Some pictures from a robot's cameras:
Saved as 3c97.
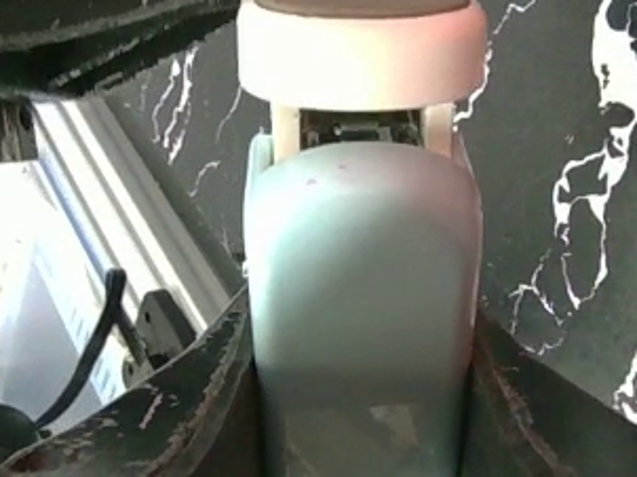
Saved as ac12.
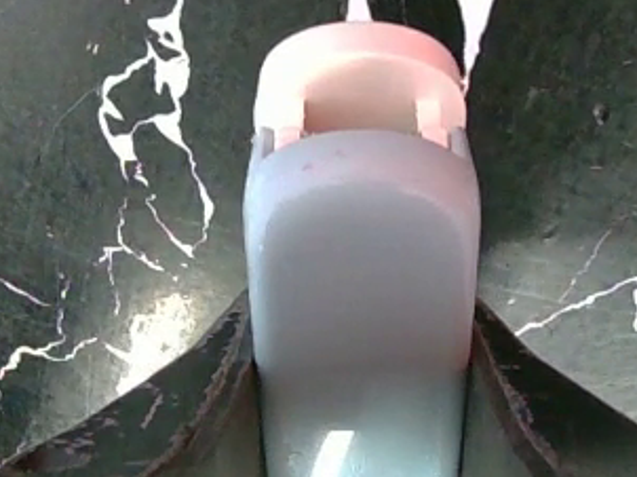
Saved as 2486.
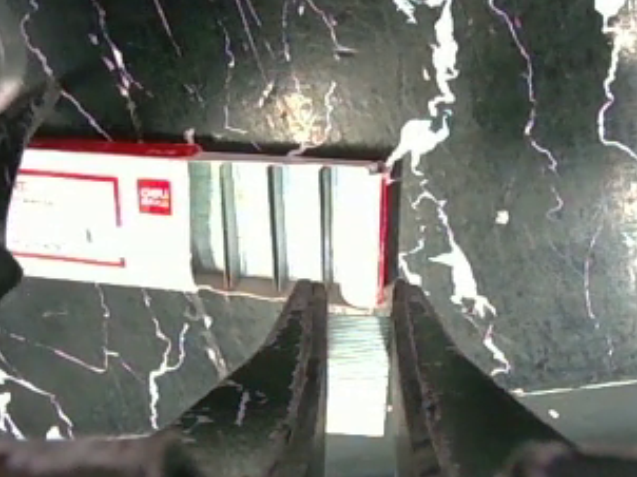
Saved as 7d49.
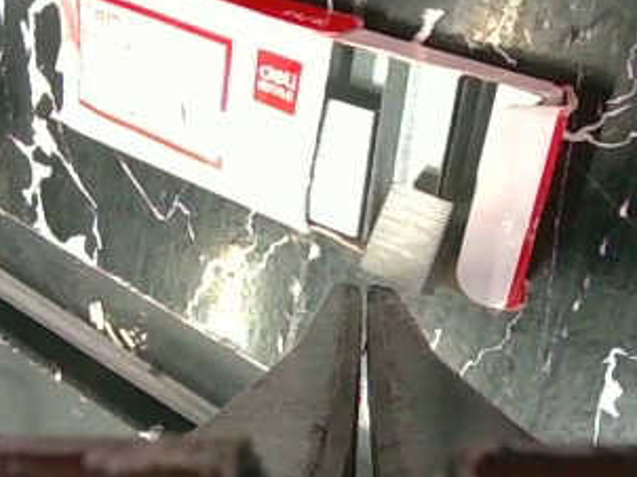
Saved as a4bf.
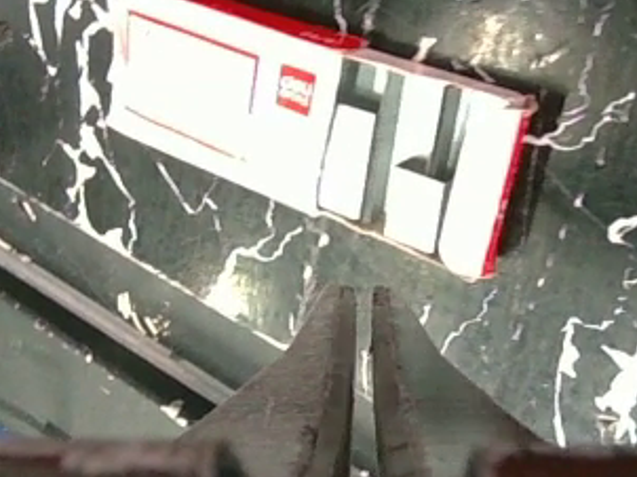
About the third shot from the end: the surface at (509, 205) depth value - 211 mm
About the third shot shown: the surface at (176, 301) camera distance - 250 mm
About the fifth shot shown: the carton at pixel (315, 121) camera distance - 179 mm
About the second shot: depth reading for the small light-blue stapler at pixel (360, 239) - 99 mm
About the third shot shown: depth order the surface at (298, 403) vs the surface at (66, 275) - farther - The surface at (66, 275)
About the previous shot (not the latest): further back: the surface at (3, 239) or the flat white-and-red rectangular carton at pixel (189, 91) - The surface at (3, 239)
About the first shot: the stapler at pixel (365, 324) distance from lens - 105 mm
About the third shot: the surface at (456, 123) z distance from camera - 207 mm
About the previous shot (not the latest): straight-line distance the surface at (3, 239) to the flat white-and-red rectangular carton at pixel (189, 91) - 138 mm
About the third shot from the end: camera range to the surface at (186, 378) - 260 mm
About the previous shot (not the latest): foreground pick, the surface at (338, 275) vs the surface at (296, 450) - The surface at (296, 450)
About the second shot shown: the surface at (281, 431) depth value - 118 mm
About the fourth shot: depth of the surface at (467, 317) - 158 mm
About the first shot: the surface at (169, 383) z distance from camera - 101 mm
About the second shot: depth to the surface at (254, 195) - 101 mm
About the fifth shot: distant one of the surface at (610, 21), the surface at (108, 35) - The surface at (108, 35)
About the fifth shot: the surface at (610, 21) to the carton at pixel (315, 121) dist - 65 mm
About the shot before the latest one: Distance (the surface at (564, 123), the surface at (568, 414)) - 60 mm
